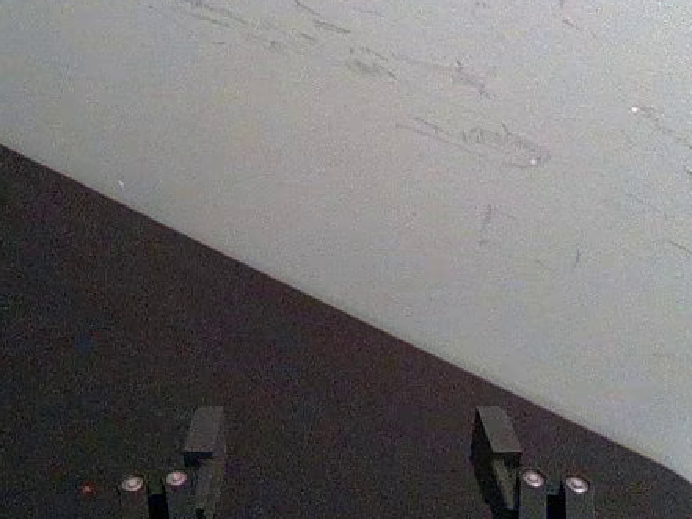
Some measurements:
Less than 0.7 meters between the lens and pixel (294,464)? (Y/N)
Y
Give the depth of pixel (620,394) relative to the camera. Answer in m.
Roughly 0.437 meters
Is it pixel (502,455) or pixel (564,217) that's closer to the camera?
Pixel (502,455)
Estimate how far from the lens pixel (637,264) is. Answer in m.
Roughly 0.397 meters
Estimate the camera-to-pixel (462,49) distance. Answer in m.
Roughly 0.368 meters
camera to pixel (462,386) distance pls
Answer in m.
Roughly 0.428 meters
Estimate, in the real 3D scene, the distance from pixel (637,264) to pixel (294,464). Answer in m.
Roughly 0.247 meters
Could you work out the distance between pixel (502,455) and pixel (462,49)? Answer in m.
Roughly 0.281 meters
